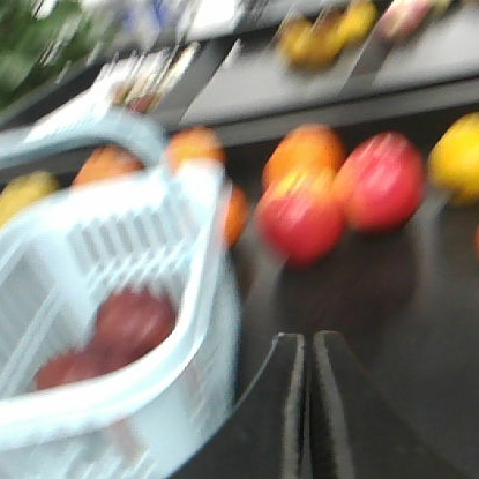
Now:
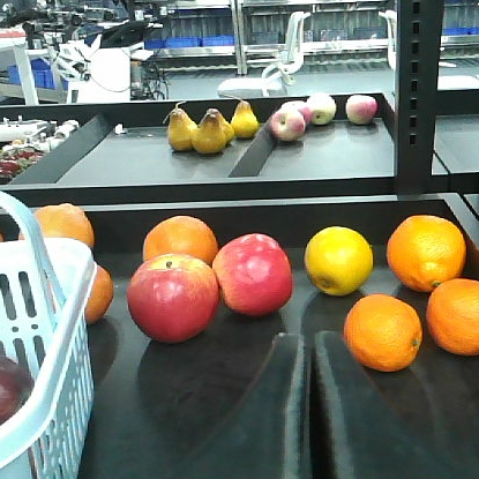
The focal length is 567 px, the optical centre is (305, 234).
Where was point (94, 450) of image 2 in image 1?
[244, 369]
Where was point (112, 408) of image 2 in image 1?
[256, 329]
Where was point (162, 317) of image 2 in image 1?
[291, 241]
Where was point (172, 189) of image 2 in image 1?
[288, 110]
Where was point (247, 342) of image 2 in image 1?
[378, 257]
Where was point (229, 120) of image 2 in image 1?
[341, 24]
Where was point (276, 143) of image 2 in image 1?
[390, 43]
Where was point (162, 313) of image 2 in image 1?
[290, 236]
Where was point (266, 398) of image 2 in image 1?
on the gripper
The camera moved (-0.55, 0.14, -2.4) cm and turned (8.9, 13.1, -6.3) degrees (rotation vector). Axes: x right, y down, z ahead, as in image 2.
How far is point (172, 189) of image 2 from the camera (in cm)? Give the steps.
Same point in image 1: (288, 110)
Lens distortion: small
Without the rotation = (288, 110) rotated by (-8.9, -13.1, 6.3) degrees = (166, 189)
Parallax in x = 166 − 172 = -6 px, too small to triangulate
Depth ≈ 92.3 cm
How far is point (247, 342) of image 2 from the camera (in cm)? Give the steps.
Same point in image 1: (378, 257)
Lens distortion: small
Without the rotation = (378, 257) rotated by (-8.9, -13.1, 6.3) degrees = (240, 347)
Parallax in x = 240 − 247 = -7 px, too small to triangulate
Depth ≈ 62.0 cm
